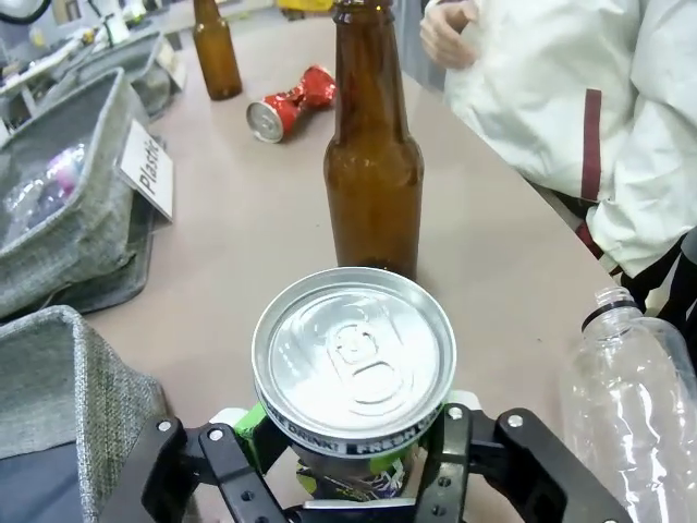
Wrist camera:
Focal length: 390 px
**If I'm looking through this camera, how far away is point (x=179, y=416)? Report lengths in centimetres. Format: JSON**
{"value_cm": 22.6}

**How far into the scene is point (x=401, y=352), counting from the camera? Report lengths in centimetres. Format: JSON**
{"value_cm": 10.6}

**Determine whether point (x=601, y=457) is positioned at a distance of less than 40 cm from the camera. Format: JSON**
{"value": true}

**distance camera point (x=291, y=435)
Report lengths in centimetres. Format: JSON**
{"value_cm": 10.0}

